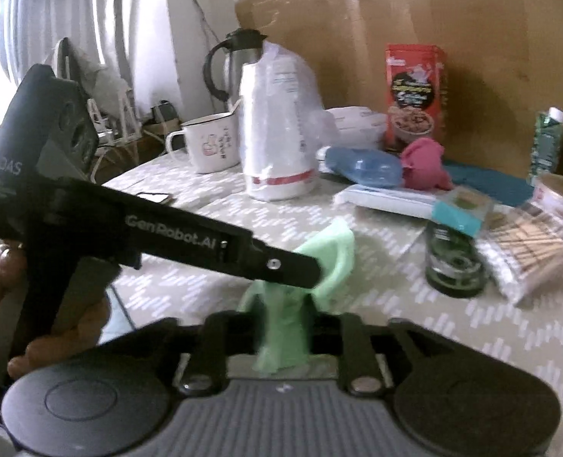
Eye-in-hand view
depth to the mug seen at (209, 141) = 41.6 cm.
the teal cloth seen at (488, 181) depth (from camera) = 31.5 cm.
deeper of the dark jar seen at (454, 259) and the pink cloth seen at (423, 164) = The pink cloth.
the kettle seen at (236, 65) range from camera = 54.0 cm.
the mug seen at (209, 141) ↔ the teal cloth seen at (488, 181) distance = 41.6 cm.
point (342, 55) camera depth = 51.4 cm.
